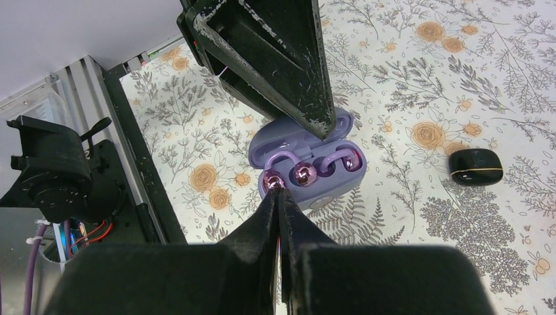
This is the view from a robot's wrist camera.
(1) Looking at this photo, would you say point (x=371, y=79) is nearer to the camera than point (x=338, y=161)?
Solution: nope
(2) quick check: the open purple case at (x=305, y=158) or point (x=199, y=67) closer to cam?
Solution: the open purple case at (x=305, y=158)
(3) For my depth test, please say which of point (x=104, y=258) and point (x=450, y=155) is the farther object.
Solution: point (x=450, y=155)
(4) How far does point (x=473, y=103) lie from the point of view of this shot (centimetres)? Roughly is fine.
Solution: approx. 37 cm
